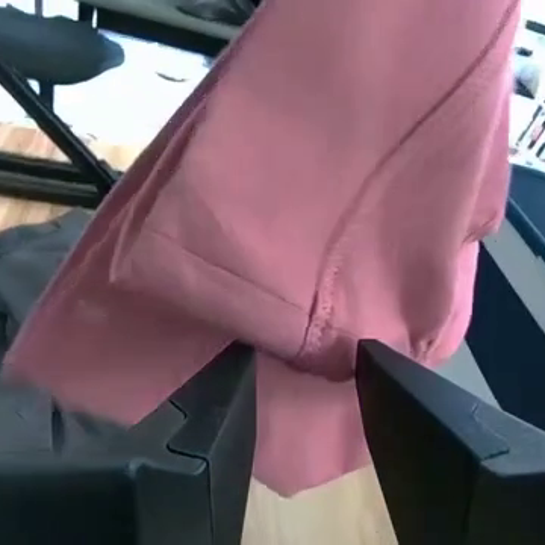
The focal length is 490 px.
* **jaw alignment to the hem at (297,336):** left 3mm / up 6mm
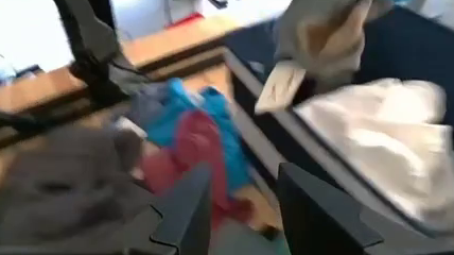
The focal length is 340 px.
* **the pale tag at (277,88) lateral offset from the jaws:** right 38mm
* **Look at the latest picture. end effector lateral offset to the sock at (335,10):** right 73mm
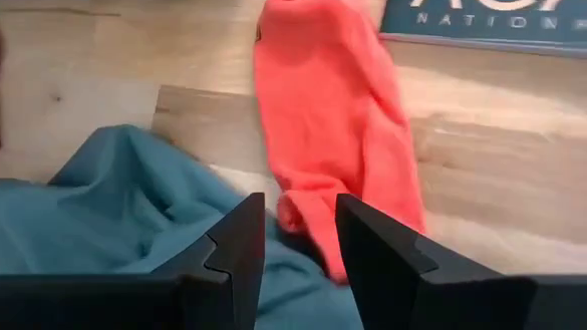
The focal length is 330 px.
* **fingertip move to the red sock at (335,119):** right 21mm / up 13mm / forward 61mm
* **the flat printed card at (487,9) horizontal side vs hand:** right
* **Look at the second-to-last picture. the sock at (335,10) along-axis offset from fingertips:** 152mm
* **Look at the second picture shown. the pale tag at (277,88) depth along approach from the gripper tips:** 160mm
